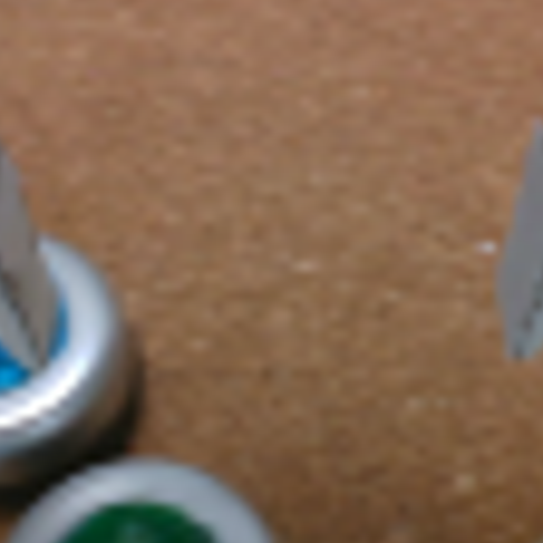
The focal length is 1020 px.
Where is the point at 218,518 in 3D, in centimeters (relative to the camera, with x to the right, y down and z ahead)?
(-1.2, 5.7, 23.3)

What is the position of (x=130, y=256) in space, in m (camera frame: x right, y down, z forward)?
(-0.043, -0.004, 0.319)

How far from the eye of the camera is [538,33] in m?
0.36

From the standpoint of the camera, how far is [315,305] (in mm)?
306

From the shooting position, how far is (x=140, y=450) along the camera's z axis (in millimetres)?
282

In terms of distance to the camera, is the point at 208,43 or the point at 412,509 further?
the point at 208,43

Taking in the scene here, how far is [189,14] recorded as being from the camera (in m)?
0.38

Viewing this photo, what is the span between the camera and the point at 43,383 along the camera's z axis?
25.1cm

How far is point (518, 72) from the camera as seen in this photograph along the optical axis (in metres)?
0.35

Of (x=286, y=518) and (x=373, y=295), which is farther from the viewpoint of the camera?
(x=373, y=295)

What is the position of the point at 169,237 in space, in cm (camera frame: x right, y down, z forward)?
(-3.2, -1.1, 32.2)

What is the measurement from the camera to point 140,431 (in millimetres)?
286

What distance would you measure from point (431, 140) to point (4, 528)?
180 millimetres

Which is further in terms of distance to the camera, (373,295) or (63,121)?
(63,121)

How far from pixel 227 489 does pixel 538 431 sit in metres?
0.09

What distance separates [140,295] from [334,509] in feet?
0.29

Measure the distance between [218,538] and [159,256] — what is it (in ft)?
0.37

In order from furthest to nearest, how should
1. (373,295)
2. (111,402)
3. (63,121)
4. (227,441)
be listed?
(63,121)
(373,295)
(227,441)
(111,402)

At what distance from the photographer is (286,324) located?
303 millimetres

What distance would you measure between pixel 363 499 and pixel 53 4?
0.22 m

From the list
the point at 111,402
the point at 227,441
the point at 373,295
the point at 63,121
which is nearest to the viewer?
the point at 111,402

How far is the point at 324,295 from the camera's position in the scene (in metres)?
0.31
